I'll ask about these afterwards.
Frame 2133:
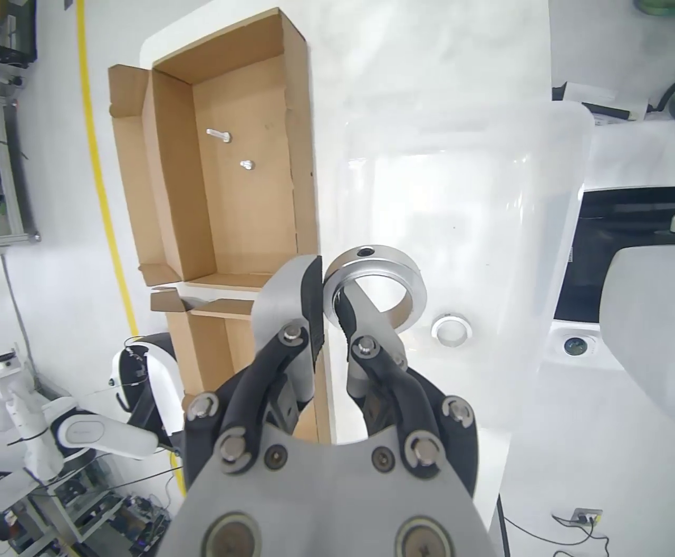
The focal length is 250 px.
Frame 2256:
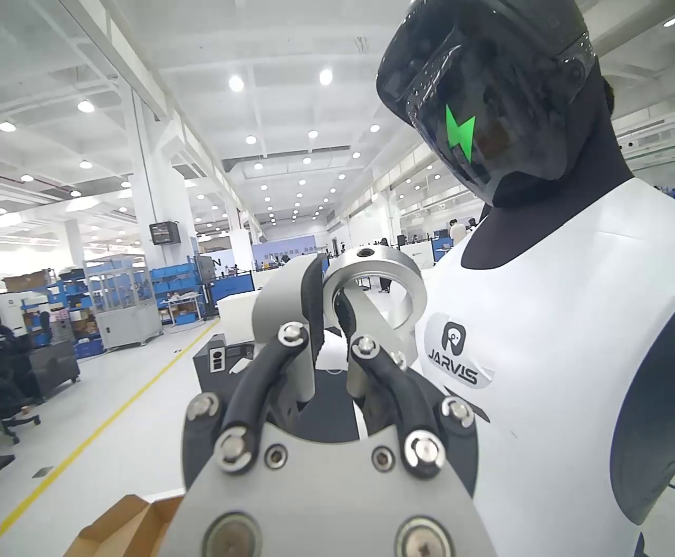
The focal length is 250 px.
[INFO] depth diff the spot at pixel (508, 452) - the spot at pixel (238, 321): -42.2 inches.
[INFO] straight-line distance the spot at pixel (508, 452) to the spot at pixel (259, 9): 215.9 inches.
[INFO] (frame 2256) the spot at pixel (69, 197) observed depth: 236.5 inches.
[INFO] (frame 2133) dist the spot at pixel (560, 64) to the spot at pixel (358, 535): 48.9 inches.
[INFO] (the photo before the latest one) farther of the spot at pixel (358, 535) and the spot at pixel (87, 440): The spot at pixel (87, 440).
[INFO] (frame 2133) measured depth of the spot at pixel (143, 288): 66.0 inches.
